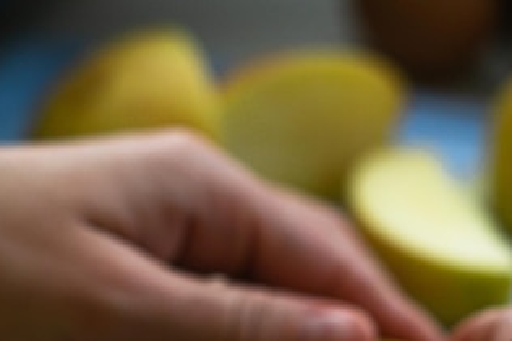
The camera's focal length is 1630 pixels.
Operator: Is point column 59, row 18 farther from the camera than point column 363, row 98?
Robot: yes
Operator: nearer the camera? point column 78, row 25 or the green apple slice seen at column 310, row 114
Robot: The green apple slice seen at column 310, row 114 is nearer.
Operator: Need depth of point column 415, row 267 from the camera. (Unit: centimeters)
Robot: 39.3 cm.
